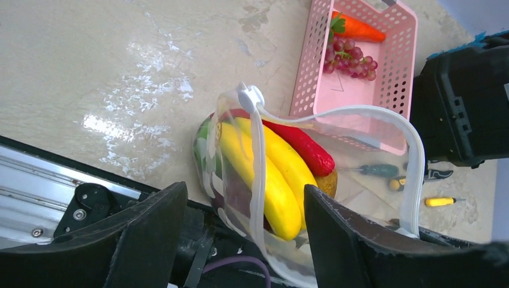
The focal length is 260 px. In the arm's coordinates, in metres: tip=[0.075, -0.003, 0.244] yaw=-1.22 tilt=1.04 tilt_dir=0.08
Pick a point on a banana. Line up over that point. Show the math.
Banana: at (281, 211)
Spot straight below the gripper: (180, 183)
Offset right in the picture ≈ 0.080 m
Offset up in the picture ≈ -0.026 m
Picture right, in the arm's axes = (cos(yaw), sin(yaw)) = (cos(-1.22), sin(-1.22)) = (0.344, -0.939)
Picture up, in the arm's axes = (-sin(yaw), cos(yaw)) = (0.939, 0.344)
Move = offset right × picture right + offset up × picture up = 0.080 × (0.344, -0.939) + (-0.026) × (0.939, 0.344) = (0.003, -0.084) m
New position = tip + move = (0.075, -0.003) + (0.003, -0.084) = (0.078, -0.087) m
Length of the move = √(0.003² + (-0.084)²) = 0.084 m
Lined up already (within 0.02 m)? 0.084 ≥ 0.02, so no
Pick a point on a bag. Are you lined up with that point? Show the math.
Bag: at (294, 143)
Spot straight below the gripper: (180, 183)
Offset right in the picture ≈ 0.104 m
Offset up in the picture ≈ 0.047 m
Picture right, in the arm's axes = (cos(yaw), sin(yaw)) = (cos(-1.22), sin(-1.22)) = (0.344, -0.939)
Picture up, in the arm's axes = (-sin(yaw), cos(yaw)) = (0.939, 0.344)
Move = offset right × picture right + offset up × picture up = 0.104 × (0.344, -0.939) + 0.047 × (0.939, 0.344) = (0.080, -0.081) m
New position = tip + move = (0.075, -0.003) + (0.080, -0.081) = (0.155, -0.084) m
Length of the move = √(0.080² + (-0.081)²) = 0.114 m
Lined up (within 0.02 m)? 0.114 ≥ 0.02, so no
